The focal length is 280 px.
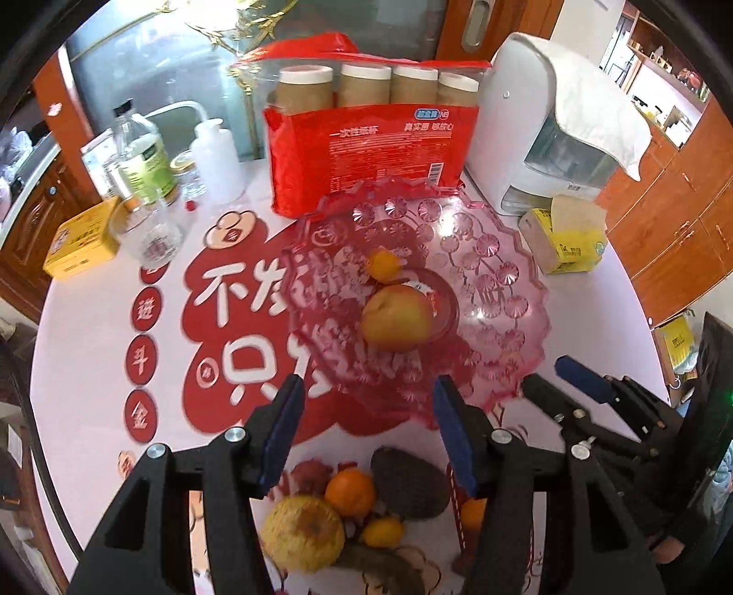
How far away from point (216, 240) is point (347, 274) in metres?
0.188

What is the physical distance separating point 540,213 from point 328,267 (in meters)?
0.326

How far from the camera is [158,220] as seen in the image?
27.6cm

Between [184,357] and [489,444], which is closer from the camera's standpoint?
[489,444]

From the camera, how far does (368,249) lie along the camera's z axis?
12.98 inches

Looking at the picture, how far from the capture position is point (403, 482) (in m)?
0.195

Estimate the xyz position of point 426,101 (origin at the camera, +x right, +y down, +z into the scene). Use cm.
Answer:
(7.4, -24.9, 26.2)

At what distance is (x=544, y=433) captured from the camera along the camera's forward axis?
263mm

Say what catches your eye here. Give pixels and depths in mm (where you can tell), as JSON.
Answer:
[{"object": "tabletop", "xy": [91, 348]}, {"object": "yellow-brown fruit", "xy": [302, 533], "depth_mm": 154}, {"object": "dark avocado-like fruit", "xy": [407, 488], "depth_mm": 191}, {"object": "red cup pack", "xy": [366, 151], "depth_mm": 285}]

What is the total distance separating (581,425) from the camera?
10.8cm

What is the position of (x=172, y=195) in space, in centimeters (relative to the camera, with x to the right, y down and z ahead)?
(-30.4, -18.2, 34.4)

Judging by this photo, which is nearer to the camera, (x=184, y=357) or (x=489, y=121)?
(x=184, y=357)

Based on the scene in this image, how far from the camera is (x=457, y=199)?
316mm

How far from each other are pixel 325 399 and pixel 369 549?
0.156m

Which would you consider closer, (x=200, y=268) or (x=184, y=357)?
(x=184, y=357)

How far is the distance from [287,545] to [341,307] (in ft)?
0.749

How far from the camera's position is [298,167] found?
277mm

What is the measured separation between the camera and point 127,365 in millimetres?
245
